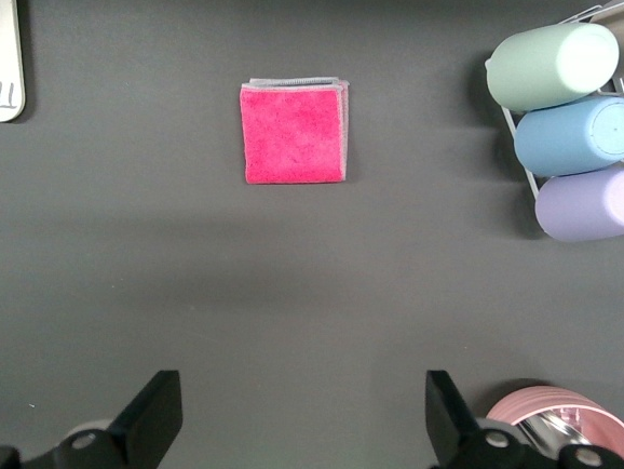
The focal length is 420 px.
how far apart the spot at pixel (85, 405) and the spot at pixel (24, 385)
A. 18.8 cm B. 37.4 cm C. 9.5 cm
C

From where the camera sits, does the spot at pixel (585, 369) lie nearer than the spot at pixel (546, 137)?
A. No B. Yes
A

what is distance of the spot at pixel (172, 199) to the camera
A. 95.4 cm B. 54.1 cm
B

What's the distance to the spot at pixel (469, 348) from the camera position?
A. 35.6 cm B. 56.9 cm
B

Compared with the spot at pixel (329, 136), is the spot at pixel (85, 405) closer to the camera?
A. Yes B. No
B

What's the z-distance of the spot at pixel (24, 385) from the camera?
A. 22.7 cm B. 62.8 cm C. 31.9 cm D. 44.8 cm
B

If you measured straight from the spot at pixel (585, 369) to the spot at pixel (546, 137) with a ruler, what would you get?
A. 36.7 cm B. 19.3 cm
A

